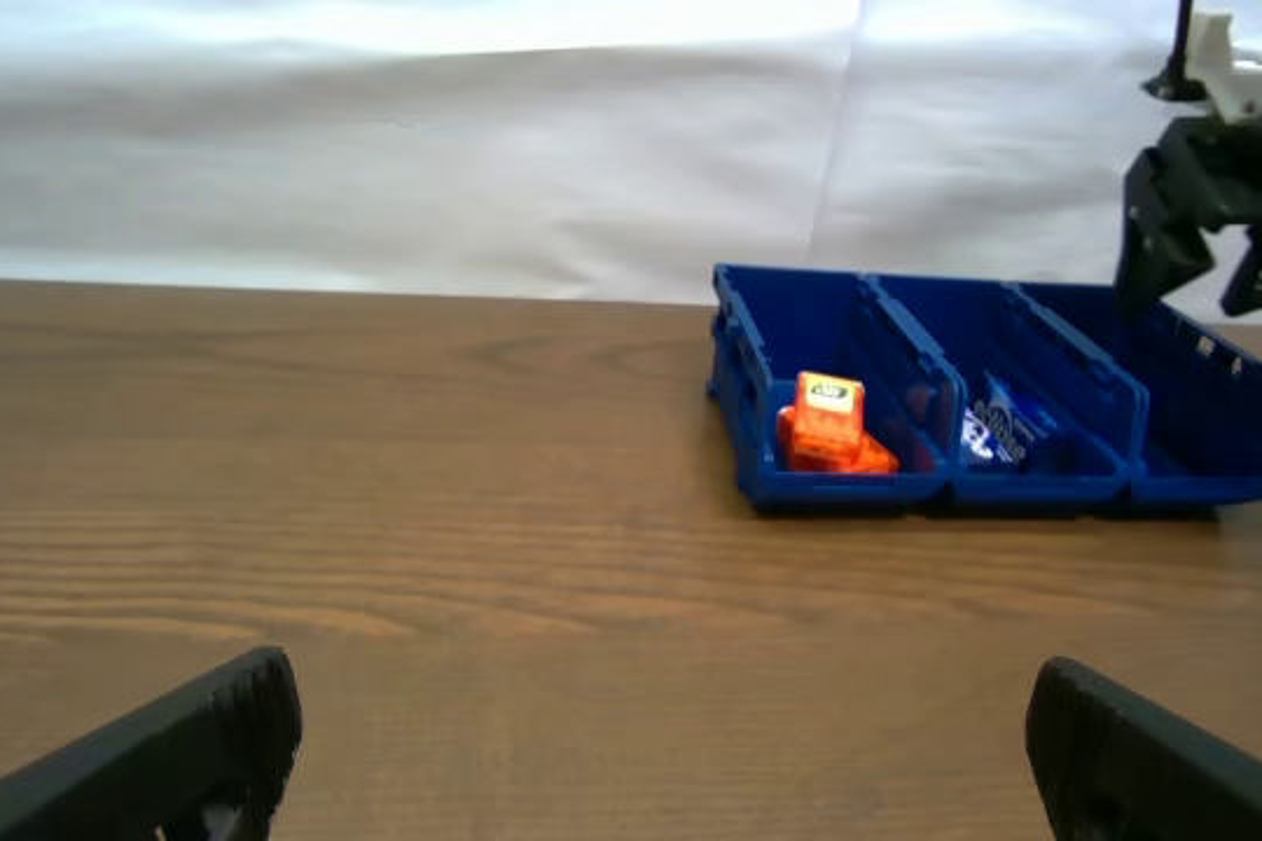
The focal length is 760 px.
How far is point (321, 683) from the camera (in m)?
0.288
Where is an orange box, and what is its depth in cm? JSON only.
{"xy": [833, 398], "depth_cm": 40.6}
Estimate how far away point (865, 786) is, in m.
0.270
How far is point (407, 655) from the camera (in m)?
0.303
